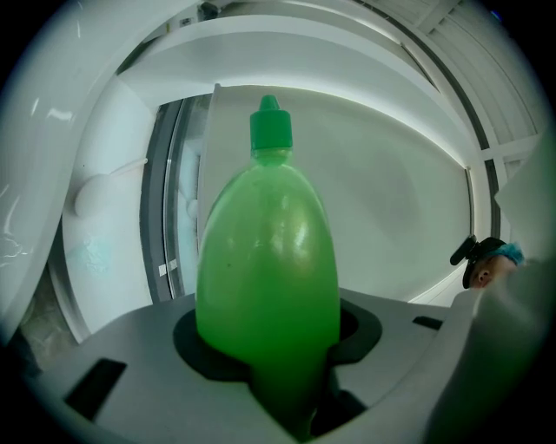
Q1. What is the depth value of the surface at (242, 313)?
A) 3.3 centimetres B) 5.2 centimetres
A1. B

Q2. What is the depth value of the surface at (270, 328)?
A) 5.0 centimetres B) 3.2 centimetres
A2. A

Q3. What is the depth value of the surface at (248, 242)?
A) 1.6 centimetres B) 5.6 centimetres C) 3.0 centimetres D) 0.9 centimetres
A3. B

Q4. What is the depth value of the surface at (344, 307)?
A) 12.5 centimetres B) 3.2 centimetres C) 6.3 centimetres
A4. C

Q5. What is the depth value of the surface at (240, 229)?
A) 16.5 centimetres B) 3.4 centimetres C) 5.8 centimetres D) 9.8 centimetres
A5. C

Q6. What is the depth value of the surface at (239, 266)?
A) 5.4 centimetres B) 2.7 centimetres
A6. A

